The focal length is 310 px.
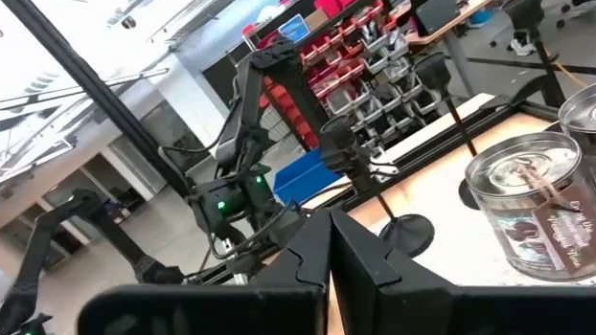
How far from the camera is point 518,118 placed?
65.0 centimetres

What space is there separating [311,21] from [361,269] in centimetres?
227.0

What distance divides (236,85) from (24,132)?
5266mm

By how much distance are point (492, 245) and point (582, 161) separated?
11.3 centimetres

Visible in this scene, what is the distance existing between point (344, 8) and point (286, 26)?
39.9 cm

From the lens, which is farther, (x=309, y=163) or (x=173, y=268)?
(x=309, y=163)

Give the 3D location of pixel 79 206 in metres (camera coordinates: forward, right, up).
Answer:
(0.678, -0.485, -0.086)

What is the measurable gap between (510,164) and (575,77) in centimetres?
249.9

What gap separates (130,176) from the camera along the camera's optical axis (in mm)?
5069

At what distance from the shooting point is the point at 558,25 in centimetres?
275.3

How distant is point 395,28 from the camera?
2.093 meters

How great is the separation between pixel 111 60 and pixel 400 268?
5.210 m

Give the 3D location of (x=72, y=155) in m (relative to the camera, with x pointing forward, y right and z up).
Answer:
(4.695, -3.464, 0.184)

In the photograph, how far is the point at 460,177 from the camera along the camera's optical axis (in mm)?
614

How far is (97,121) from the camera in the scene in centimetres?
472.9

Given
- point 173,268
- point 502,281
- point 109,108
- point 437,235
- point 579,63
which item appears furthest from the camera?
point 579,63

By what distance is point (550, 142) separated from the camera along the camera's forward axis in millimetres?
239

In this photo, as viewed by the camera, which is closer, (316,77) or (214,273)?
(214,273)

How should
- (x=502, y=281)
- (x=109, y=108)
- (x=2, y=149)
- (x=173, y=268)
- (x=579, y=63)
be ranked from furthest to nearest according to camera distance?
(x=2, y=149) → (x=579, y=63) → (x=173, y=268) → (x=109, y=108) → (x=502, y=281)

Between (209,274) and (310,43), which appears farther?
(310,43)

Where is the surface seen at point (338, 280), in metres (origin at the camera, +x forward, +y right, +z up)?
(0.087, 0.011, -0.032)

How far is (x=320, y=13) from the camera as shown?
81.93 inches

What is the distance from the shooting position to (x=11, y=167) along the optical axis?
428.4 centimetres
